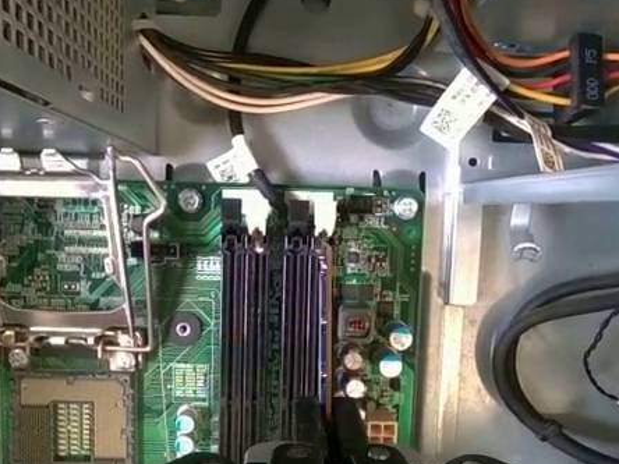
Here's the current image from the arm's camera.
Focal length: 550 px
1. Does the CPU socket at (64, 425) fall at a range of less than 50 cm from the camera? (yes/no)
yes
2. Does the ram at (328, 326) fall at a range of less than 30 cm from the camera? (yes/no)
yes
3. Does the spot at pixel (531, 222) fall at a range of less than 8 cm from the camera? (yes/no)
no
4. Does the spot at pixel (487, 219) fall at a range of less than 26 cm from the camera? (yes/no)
yes
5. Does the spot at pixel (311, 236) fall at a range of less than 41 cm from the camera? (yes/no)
yes
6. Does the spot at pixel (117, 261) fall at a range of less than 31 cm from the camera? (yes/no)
yes
